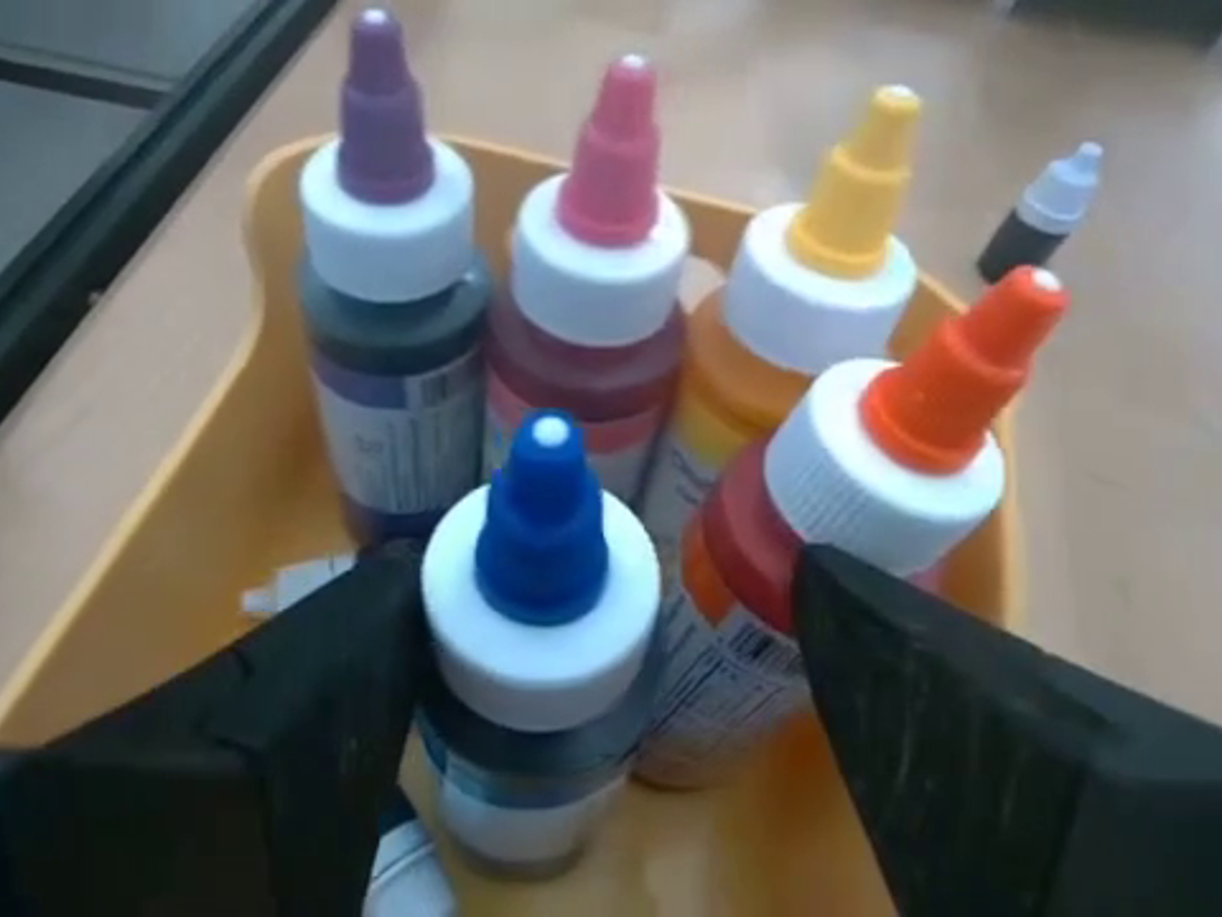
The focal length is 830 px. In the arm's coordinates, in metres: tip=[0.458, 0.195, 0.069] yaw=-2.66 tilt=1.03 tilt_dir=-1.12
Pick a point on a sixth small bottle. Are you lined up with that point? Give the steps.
Sixth small bottle: at (1039, 215)
Spot straight below the gripper: (625, 598)
Gap right in the image ≈ 0.145 m
Gap up in the image ≈ 0.165 m
Image right, in the arm's axes = (cos(yaw), sin(yaw)) = (cos(-2.66), sin(-2.66)) = (-0.886, -0.463)
Image up, in the arm's axes = (-sin(yaw), cos(yaw)) = (0.463, -0.886)
Move = gap right · image right + gap up · image up = 0.145 · (-0.886, -0.463) + 0.165 · (0.463, -0.886) = (-0.052, -0.213) m
New position = tip + move = (0.458, 0.195) + (-0.052, -0.213) = (0.406, -0.018) m
Distance to move = √((-0.052)² + (-0.213)²) = 0.219 m
Lined up (within 0.02 m)? 0.219 ≥ 0.02, so no
